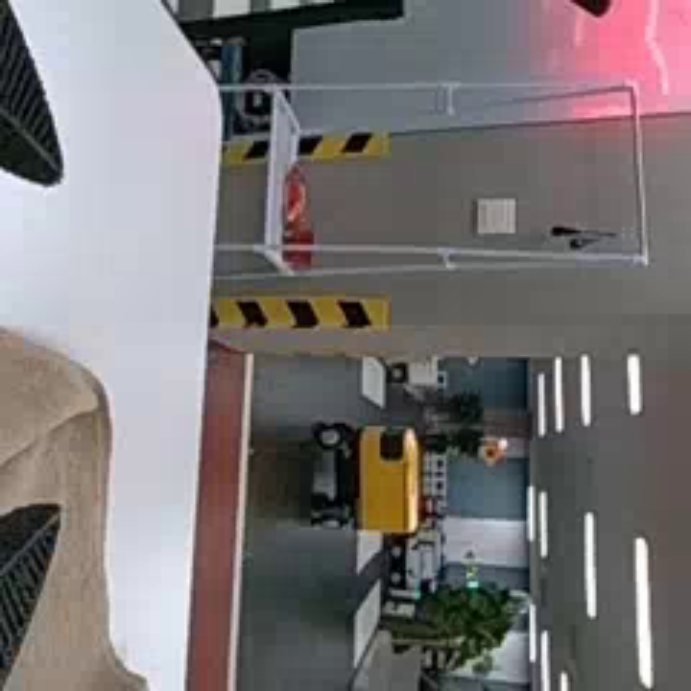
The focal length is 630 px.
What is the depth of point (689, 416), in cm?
465.4
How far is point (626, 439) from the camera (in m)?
6.38
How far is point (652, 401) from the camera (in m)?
5.56
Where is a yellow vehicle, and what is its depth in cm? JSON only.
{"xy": [367, 482], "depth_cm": 453.5}
